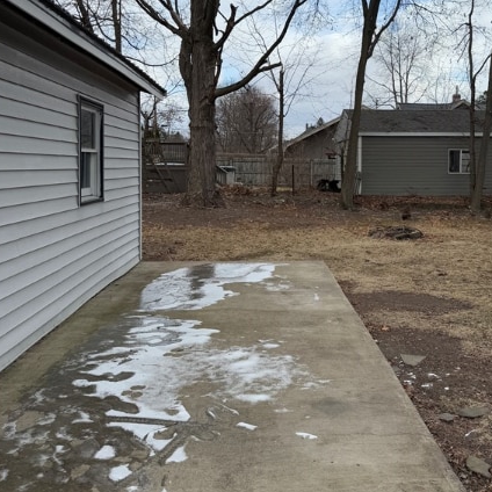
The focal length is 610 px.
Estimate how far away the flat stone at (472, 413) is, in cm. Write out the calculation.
Endpoints: (459, 411), (486, 413)
Actual size ~ 17.2 cm
Size in the image = sqrt((486 - 459)**2 + (413 - 411)**2) = 27 px
Distance from the camera = focal length * actual size / size in the image = 610 * 17.2 / 27 = 388.6 cm
